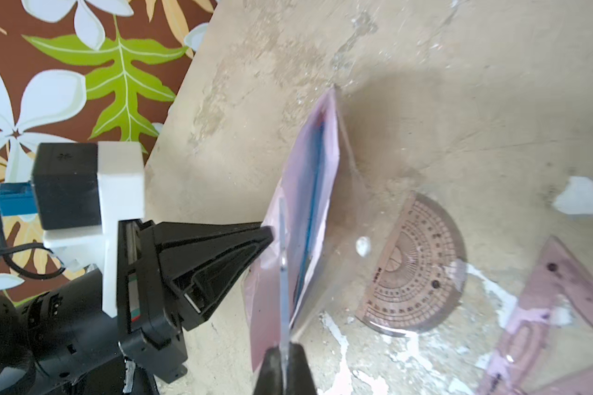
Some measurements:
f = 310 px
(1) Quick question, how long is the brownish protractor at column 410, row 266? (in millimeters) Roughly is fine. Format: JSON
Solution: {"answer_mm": 86}
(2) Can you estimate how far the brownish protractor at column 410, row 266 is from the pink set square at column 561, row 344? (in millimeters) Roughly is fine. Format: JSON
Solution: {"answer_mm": 83}
